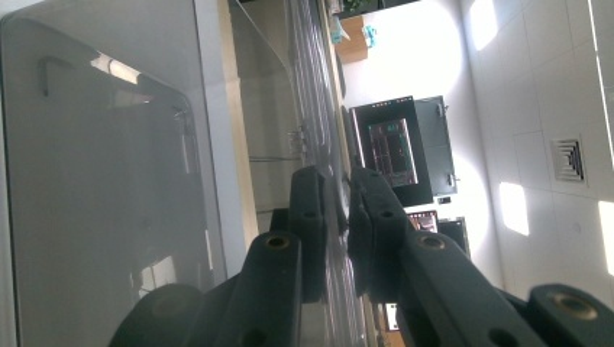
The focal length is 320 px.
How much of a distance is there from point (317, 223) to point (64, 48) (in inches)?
7.34

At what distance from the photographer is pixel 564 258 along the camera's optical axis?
290.6cm

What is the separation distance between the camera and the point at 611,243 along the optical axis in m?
2.386

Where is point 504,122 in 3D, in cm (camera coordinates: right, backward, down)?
(217.7, -343.4, -55.7)

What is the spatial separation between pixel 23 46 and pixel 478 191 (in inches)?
174.61

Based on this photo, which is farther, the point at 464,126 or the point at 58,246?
the point at 464,126

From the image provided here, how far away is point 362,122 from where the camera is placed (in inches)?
69.96

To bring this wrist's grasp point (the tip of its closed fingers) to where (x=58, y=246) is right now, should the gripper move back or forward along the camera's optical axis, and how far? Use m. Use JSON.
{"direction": "forward", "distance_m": 0.040}

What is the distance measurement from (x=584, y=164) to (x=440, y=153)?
4.950ft

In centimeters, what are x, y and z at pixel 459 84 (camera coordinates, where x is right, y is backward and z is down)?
(191.6, -391.5, -110.5)

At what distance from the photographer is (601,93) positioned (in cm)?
225.8

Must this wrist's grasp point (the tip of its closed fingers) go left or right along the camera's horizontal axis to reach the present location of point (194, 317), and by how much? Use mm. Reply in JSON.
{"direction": "left", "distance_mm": 28}

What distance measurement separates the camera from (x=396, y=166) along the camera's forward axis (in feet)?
5.657

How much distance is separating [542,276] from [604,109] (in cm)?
187.9

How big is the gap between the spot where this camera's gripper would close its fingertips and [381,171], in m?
1.678

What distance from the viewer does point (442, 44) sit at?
393.2cm

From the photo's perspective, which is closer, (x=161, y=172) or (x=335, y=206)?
(x=335, y=206)

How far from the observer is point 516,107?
321.6 cm

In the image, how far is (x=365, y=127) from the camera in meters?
1.773

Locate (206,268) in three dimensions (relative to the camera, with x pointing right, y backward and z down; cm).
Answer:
(-8.8, -27.6, 8.4)

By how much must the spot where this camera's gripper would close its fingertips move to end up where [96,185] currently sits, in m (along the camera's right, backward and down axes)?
(-0.129, -0.066, 0.001)

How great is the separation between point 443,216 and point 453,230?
21.2 centimetres

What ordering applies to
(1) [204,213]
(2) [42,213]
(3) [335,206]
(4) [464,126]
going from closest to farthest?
(3) [335,206] < (2) [42,213] < (1) [204,213] < (4) [464,126]

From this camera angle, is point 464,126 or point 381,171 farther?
point 464,126

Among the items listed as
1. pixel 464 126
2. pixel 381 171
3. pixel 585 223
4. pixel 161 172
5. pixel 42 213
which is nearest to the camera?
pixel 42 213

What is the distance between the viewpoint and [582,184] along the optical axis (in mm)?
2553

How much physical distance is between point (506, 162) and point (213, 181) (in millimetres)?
3999
